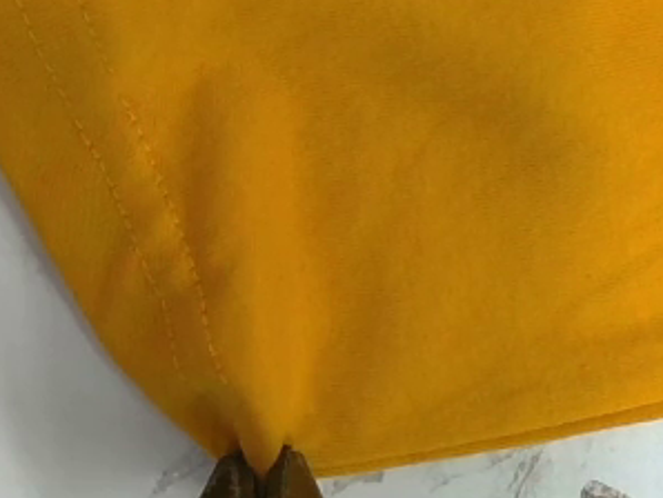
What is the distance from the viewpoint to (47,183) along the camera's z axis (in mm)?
127

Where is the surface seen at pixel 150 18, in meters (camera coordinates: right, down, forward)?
(-0.025, -0.031, 0.123)

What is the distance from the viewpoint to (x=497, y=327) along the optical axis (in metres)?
0.14

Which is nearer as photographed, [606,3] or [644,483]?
[606,3]

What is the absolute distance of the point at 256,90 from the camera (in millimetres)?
129

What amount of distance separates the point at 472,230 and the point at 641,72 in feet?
0.11

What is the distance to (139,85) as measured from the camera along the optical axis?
12.5 cm

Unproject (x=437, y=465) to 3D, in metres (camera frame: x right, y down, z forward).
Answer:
(0.019, 0.039, 0.154)

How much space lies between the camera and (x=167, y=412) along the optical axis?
0.463ft

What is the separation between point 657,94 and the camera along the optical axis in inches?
5.44

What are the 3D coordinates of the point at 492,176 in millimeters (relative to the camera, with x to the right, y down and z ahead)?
(24, -11, 137)

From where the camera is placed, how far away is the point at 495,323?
0.470 feet

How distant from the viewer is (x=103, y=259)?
131mm

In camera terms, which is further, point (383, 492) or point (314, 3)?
point (383, 492)

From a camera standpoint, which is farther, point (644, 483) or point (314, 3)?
point (644, 483)

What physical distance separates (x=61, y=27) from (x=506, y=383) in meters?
0.09

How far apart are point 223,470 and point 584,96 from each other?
0.08 m

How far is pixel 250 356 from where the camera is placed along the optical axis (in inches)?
5.40

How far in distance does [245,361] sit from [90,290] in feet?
0.09

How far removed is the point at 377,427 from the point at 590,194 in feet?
0.17

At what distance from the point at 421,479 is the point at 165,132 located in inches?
2.97
